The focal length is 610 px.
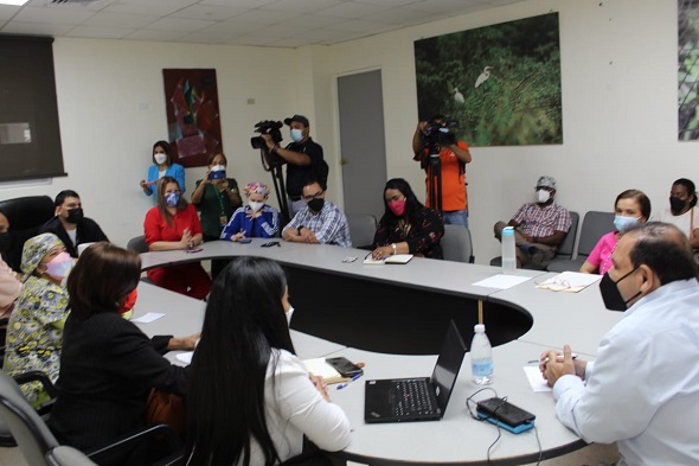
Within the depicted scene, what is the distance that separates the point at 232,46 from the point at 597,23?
3.95 meters

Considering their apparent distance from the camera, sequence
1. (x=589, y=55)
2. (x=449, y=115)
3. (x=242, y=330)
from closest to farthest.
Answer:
(x=242, y=330)
(x=589, y=55)
(x=449, y=115)

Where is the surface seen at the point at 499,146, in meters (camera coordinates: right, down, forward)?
(1.44, -0.83, 5.78)

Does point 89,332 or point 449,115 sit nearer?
point 89,332

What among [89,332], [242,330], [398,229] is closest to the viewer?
[242,330]

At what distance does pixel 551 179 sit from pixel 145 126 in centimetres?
411

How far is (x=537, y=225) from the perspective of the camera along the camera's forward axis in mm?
5191

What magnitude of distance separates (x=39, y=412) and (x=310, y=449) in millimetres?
1188

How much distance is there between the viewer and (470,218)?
6225 mm

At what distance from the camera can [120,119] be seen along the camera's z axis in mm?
6199

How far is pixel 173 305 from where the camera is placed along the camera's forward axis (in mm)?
3092

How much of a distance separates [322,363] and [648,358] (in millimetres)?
1072

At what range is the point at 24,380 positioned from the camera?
226 centimetres

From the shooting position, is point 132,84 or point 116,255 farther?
point 132,84

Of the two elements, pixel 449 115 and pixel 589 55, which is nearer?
pixel 589 55

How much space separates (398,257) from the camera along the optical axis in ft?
12.2

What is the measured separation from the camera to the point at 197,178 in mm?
6712

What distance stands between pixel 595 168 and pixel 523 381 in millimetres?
3758

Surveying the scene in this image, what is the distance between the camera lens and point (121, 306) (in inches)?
80.2

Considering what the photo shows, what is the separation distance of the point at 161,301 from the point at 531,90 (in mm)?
3822

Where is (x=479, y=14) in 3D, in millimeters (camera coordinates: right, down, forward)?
(1231, -2069, 5716)

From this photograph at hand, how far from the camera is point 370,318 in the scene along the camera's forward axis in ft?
11.8

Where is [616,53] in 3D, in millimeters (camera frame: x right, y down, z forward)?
(2166, -1451, 4875)
